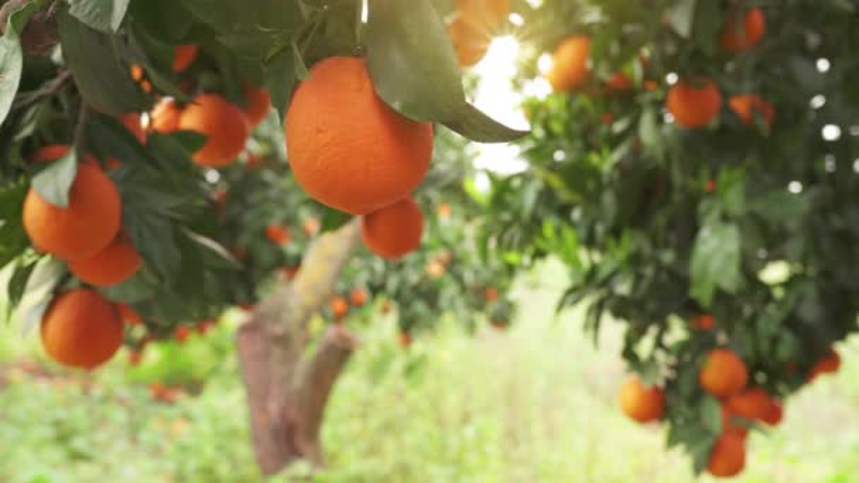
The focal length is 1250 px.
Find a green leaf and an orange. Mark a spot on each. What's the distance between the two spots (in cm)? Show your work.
Green leaf: at (98, 68), depth ≈ 80.8 cm
Orange: at (353, 140), depth ≈ 71.6 cm
Gap across the image ≈ 17.9 cm
Depth gap = 80.8 - 71.6 = 9.2 cm
Distance = √(gap across the image² + depth gap²) = √(17.9² + 9.2²) = 20.1 cm
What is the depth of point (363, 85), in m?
0.72
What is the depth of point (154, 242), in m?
0.93
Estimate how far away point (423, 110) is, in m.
0.70
